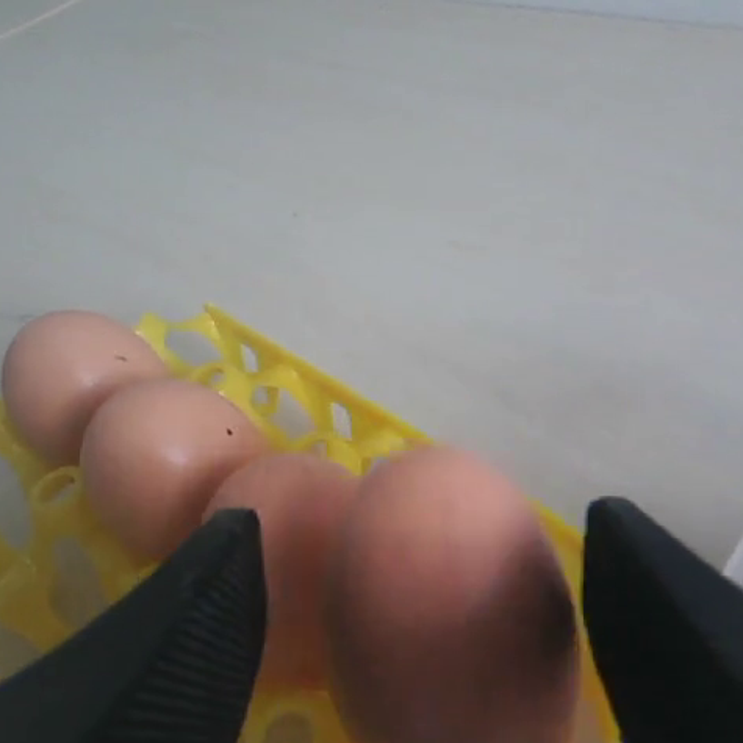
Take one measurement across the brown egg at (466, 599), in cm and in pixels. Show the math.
Physical size ≈ 3.5 cm
Edge pixels: (329, 599), (570, 599)
Size in pixels = 570 − 329 = 241 px
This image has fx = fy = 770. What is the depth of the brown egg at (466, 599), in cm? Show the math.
Distance = focal length × physical size / size in pixels = 770 × 3.5 / 241 = 11.2 cm
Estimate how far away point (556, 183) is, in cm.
34.1
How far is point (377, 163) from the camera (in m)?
0.384
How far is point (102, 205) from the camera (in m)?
0.410
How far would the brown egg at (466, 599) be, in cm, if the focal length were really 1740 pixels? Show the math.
Distance = focal length × physical size / size in pixels = 1740 × 3.5 / 241 = 25.3 cm
